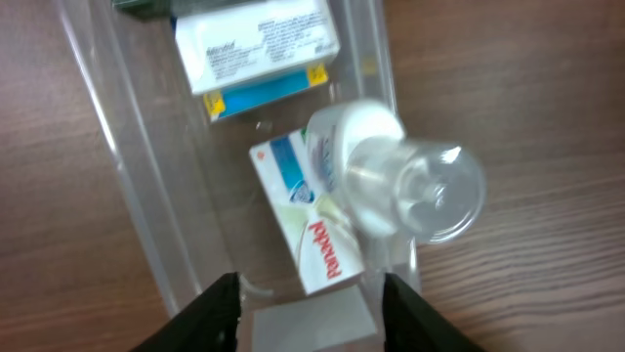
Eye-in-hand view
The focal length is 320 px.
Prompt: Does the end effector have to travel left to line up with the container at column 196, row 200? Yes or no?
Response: yes

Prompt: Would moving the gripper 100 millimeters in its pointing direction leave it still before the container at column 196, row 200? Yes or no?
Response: yes

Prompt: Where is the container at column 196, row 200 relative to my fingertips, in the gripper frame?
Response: 93 millimeters to the left, 56 millimeters down, 147 millimeters forward

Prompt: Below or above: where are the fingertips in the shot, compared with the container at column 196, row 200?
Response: below

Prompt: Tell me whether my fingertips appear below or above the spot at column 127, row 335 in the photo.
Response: above

